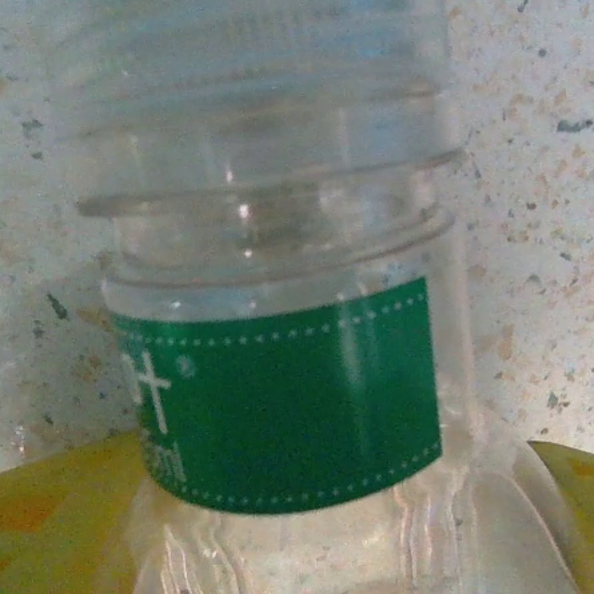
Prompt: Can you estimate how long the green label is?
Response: 3.7 cm.

